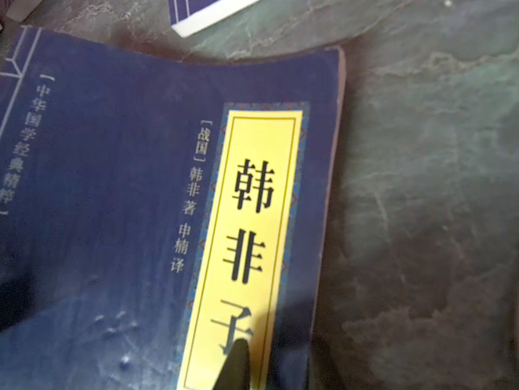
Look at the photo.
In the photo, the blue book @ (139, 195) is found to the left of the gripper.
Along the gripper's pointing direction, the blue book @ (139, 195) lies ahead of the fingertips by 4.0 cm.
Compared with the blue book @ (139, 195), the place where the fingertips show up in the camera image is lower.
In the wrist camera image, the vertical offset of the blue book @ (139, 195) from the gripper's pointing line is 3.3 cm up.
